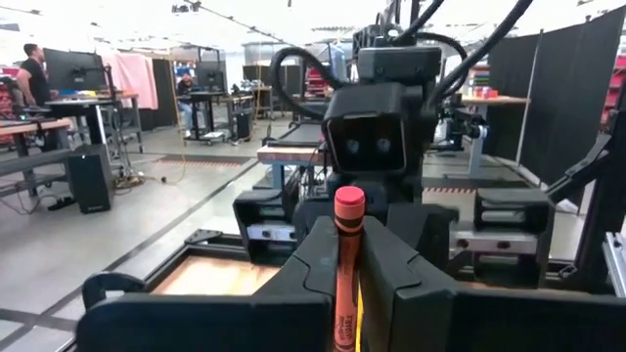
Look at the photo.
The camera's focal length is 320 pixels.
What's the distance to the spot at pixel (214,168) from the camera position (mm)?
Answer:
approximately 4741 millimeters
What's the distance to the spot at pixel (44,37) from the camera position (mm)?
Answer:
approximately 4283 millimeters
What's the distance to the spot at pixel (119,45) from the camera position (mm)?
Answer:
approximately 4841 millimeters
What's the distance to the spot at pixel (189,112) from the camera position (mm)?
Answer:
approximately 5592 millimeters
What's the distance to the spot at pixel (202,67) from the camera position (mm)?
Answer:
approximately 5246 millimeters
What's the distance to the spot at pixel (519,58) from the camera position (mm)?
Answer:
approximately 3582 millimeters
